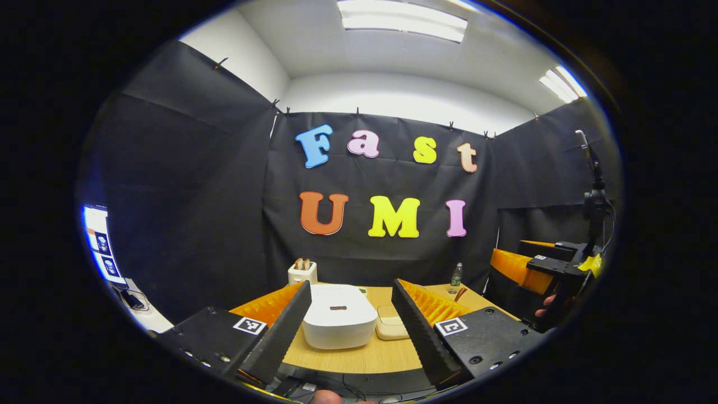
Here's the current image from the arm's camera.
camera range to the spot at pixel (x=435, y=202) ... 1.11m
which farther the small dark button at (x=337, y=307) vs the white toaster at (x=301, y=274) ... the white toaster
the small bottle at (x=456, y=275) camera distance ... 0.79m
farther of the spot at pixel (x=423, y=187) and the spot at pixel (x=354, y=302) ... the spot at pixel (x=423, y=187)
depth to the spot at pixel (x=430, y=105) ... 1.64m
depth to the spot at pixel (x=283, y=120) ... 1.13m
